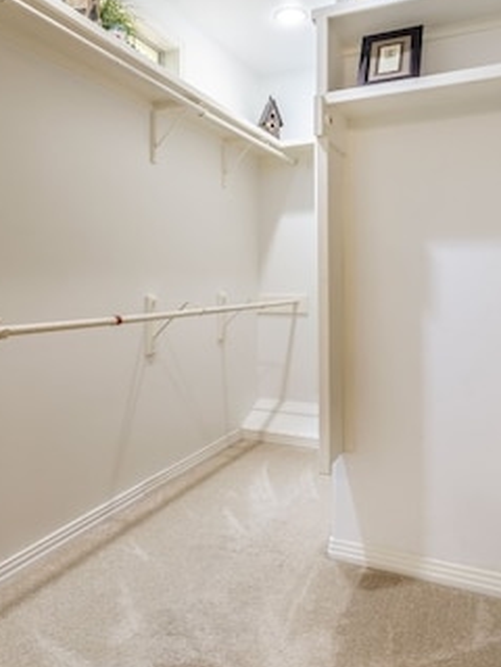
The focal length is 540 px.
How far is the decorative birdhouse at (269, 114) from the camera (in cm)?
355.6
